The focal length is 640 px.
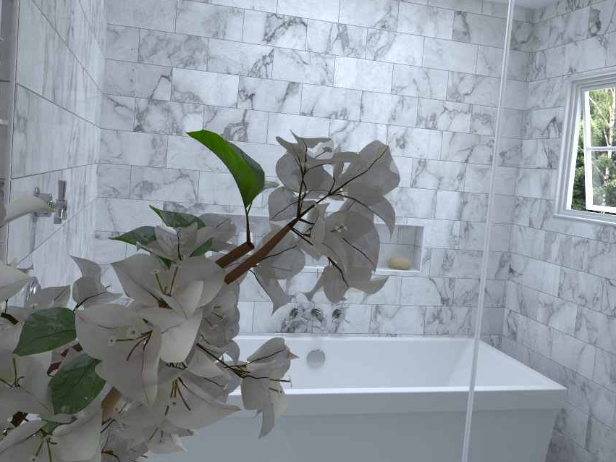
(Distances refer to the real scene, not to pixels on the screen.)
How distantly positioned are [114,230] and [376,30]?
9.32 feet

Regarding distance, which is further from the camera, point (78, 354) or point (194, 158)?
point (194, 158)

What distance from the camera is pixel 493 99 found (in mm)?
5467

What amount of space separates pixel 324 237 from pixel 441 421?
3705 millimetres

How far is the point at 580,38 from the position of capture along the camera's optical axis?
17.0 feet

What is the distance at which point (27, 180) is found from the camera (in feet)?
13.2

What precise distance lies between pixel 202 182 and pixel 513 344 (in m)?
2.77

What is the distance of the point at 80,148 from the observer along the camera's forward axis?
4767 mm

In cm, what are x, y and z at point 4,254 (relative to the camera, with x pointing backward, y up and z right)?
(-377, -13, -174)

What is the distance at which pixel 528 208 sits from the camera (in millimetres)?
5040

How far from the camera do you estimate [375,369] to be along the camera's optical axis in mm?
4646

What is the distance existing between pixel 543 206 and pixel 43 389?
4.97 meters

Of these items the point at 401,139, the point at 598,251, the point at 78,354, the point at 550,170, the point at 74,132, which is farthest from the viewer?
the point at 401,139

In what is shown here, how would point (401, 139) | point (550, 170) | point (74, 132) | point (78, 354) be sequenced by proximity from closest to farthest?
point (78, 354)
point (74, 132)
point (550, 170)
point (401, 139)

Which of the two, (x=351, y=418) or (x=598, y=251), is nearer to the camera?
(x=351, y=418)

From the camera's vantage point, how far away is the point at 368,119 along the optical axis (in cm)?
548

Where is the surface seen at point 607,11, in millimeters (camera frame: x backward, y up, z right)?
(-5055, 1774, 2420)

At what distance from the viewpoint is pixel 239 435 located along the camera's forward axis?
396cm

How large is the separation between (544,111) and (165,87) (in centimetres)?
323

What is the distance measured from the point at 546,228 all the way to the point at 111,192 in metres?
3.48

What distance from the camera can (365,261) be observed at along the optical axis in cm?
41

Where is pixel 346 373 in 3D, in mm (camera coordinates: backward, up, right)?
(-4650, -1025, 278)

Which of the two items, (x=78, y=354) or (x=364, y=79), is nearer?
(x=78, y=354)
